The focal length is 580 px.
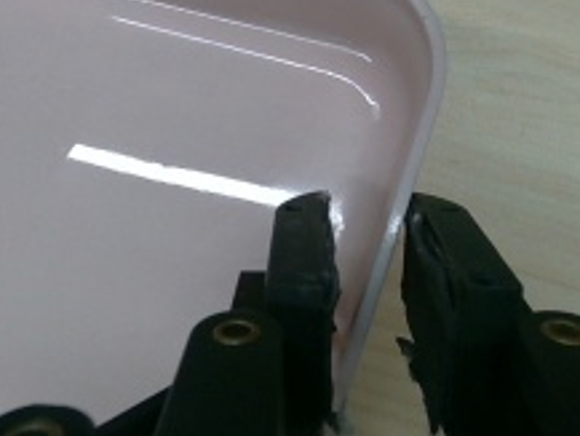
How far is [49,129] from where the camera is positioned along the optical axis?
19.4cm

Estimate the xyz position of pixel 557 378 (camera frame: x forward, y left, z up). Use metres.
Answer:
(0.065, -0.030, -0.018)

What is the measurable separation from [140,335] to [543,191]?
14.1 cm

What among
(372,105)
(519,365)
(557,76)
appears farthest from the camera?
(557,76)

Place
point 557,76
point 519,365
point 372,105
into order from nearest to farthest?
point 519,365, point 372,105, point 557,76

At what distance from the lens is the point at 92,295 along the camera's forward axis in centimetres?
18.7

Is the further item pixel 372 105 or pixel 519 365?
pixel 372 105

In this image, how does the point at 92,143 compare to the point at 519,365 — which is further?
the point at 92,143

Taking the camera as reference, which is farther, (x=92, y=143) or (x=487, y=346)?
(x=92, y=143)

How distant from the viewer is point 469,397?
0.08 meters

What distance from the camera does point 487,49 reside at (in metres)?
0.20

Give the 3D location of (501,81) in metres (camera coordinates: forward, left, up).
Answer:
(0.201, -0.075, 0.048)

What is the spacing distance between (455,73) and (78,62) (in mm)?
129

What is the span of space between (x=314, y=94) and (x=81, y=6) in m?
0.09

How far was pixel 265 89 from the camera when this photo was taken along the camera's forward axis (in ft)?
0.60

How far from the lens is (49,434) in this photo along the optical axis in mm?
62

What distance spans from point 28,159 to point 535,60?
177 mm

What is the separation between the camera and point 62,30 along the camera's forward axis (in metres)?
0.20

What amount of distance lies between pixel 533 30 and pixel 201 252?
138mm

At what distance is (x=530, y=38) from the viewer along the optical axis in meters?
0.20

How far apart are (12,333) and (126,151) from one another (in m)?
0.07

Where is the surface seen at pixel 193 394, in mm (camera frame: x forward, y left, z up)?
(66, 11, -20)

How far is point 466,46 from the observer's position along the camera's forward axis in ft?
0.67
